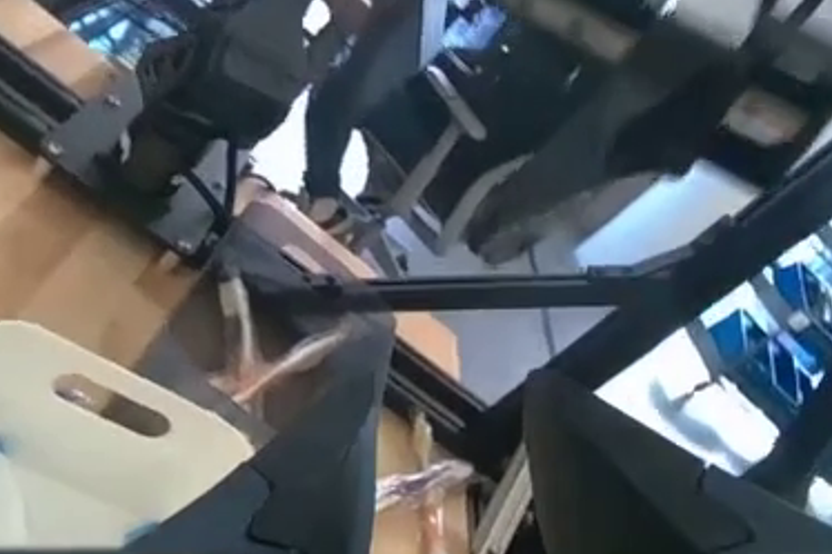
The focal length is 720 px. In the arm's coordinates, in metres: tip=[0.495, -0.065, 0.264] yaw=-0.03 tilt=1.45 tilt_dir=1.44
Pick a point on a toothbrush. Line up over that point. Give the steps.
Toothbrush: pixel (3, 503)
Where the gripper would land: below the picture
Gap right in the picture ≈ -0.025 m
Gap up in the picture ≈ 0.133 m
Picture right, in the arm's axes = (cos(yaw), sin(yaw)) = (cos(-0.03), sin(-0.03)) = (1.000, -0.030)
Picture up, in the arm's axes = (-sin(yaw), cos(yaw)) = (0.030, 1.000)
Move = gap right * picture right + gap up * picture up = -0.025 * (1.000, -0.030) + 0.133 * (0.030, 1.000) = (-0.021, 0.134) m
Goal = tip + move = (0.495, -0.065) + (-0.021, 0.134) = (0.474, 0.069) m
Length of the move = sqrt((-0.021)^2 + 0.134^2) = 0.136 m
Lined up already (within 0.02 m)? 0.136 >= 0.02, so no
